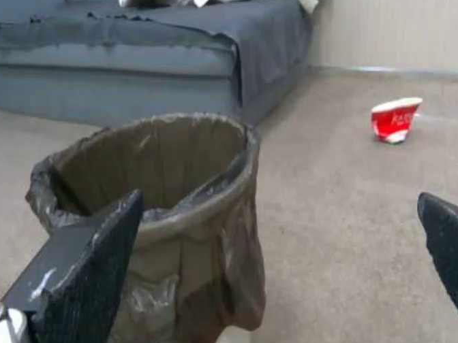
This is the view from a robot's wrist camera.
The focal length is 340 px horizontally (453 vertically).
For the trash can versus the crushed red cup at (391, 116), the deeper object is the crushed red cup.
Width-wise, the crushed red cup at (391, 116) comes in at 0.12 meters.
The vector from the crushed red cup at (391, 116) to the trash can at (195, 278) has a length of 0.79 meters.
